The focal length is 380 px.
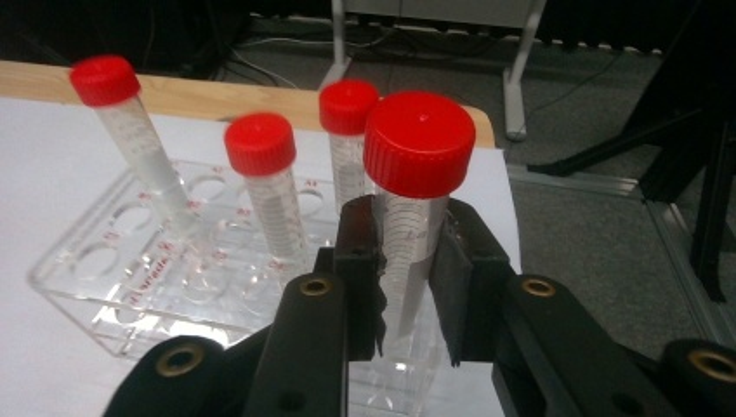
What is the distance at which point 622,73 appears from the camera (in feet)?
5.654

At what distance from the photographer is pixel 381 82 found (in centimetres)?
160.2

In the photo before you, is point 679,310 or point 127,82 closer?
point 127,82

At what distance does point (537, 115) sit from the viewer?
147.0 cm

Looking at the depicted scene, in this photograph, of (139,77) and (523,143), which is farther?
(523,143)

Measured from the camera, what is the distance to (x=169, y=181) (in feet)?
0.576

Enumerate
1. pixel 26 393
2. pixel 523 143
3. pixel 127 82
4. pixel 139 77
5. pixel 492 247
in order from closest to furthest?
pixel 492 247 < pixel 127 82 < pixel 26 393 < pixel 139 77 < pixel 523 143

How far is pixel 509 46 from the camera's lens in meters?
1.843

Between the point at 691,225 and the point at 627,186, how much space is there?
195 mm

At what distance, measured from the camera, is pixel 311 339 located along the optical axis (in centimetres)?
5.6

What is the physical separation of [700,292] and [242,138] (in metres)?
1.246

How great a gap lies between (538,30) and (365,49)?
854 millimetres

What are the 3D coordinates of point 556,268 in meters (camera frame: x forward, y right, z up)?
(1.003, 0.504, -0.162)

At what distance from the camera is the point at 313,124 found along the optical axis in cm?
36.9

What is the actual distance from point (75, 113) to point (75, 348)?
9.50 inches

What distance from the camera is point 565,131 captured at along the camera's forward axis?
1399 mm

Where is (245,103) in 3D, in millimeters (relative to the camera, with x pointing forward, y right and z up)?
(393, -127, 109)
